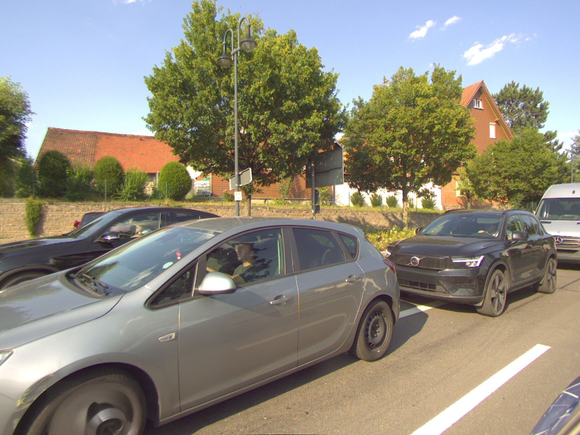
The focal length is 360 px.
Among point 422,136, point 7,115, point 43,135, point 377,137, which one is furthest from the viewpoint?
point 43,135

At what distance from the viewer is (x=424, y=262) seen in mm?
5625

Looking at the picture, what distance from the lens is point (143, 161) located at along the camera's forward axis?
1500 inches

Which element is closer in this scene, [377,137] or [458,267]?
[458,267]

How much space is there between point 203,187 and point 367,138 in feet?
41.4

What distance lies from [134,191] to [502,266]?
20.6 meters

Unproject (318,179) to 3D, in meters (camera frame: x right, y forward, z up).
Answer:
(1.23, 15.39, 1.58)

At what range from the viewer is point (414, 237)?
20.3 ft

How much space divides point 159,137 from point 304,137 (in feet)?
18.9

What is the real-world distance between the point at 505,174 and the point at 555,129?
867 inches

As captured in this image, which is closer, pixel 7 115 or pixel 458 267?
pixel 458 267

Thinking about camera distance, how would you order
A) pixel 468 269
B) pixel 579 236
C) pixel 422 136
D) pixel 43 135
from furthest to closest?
pixel 43 135 → pixel 422 136 → pixel 579 236 → pixel 468 269

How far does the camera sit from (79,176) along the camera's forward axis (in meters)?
20.3

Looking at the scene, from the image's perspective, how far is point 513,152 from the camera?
899 inches

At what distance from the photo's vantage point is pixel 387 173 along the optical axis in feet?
59.2

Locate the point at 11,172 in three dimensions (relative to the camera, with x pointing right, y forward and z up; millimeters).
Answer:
(-18159, 23197, 2846)

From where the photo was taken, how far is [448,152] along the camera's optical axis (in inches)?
673

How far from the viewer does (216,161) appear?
13.4 meters

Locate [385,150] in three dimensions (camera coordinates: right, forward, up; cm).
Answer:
(460, 1729, 310)

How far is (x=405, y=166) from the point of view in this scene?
18.3 m

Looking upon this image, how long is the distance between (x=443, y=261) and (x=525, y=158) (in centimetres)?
2194

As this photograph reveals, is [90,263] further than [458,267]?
No

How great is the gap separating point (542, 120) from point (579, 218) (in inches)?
1393
